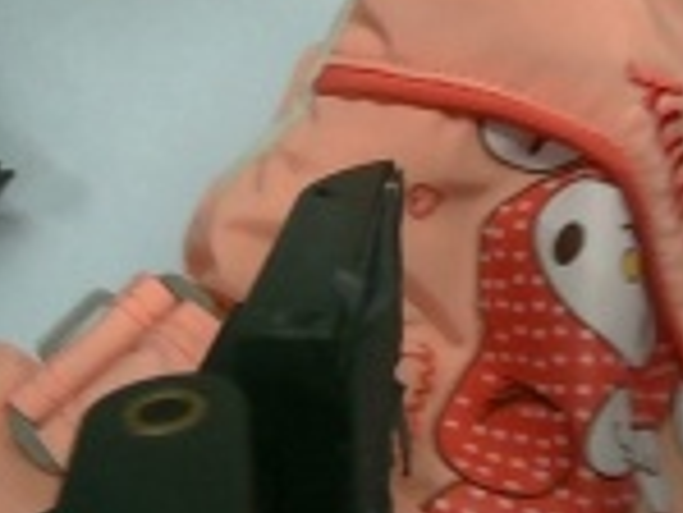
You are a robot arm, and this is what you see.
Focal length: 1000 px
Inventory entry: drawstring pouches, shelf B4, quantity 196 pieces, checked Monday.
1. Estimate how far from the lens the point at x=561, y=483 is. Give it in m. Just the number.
0.126
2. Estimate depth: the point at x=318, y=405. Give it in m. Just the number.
0.074
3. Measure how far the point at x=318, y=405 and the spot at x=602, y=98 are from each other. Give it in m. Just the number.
0.081
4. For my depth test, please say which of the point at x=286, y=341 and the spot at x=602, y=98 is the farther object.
spot at x=602, y=98
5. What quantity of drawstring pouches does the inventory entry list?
The entry lists 196 pieces.
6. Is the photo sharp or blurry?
The photo is blurry, with soft edges and little fine detail.
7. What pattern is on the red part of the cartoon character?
It has rows of short white dashes.
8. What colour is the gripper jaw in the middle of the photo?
The gripper jaw is black.
